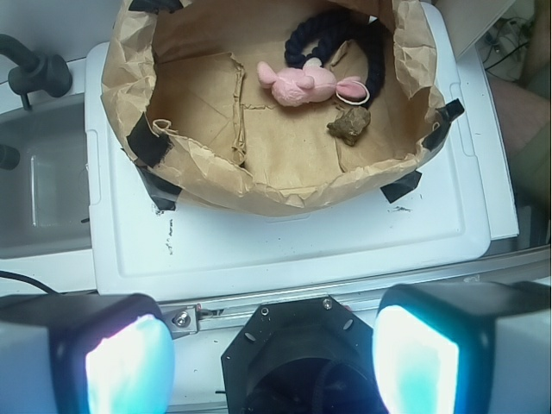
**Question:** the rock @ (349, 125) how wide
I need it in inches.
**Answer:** Looks like 1.0 inches.

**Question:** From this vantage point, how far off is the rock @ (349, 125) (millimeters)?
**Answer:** About 266 millimeters from the camera.

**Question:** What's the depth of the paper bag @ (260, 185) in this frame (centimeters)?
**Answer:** About 15.7 centimeters from the camera.

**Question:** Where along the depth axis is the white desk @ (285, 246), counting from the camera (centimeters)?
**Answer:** Estimated at 28.4 centimeters.

